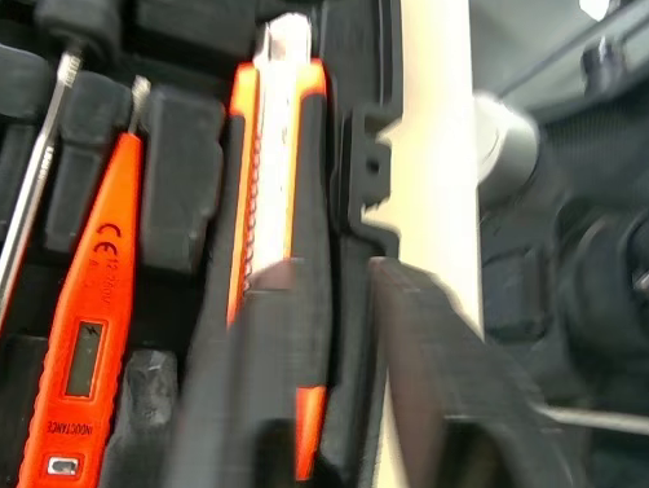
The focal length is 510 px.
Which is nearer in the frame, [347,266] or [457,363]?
[457,363]

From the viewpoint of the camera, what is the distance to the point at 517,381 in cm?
6.9

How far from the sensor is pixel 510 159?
37.4cm

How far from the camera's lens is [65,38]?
0.131 metres

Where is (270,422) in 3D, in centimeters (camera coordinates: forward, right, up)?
(6.3, -0.7, -2.2)

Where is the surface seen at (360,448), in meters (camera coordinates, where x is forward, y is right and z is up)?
(0.131, 0.009, -0.053)

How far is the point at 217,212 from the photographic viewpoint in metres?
0.140

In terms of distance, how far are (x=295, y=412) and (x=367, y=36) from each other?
0.458 feet

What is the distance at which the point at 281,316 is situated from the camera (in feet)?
0.253

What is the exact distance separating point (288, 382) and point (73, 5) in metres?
0.121

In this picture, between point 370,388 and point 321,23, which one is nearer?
point 370,388

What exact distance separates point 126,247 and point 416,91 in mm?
133

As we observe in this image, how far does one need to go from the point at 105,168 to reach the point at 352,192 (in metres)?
0.068

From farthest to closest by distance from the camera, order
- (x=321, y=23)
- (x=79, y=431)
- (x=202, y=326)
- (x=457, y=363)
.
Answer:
(x=321, y=23) → (x=202, y=326) → (x=79, y=431) → (x=457, y=363)

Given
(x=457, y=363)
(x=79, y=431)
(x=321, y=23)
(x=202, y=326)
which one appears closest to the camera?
(x=457, y=363)

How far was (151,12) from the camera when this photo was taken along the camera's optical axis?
0.146m

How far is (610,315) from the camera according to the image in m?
0.274

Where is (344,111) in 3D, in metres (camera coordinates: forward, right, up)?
(0.159, 0.006, 0.041)

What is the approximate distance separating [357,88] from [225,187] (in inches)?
2.16

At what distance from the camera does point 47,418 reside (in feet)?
0.353

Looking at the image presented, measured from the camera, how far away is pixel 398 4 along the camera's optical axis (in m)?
0.173

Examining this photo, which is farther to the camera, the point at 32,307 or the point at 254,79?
the point at 254,79

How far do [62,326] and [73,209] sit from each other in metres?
0.030
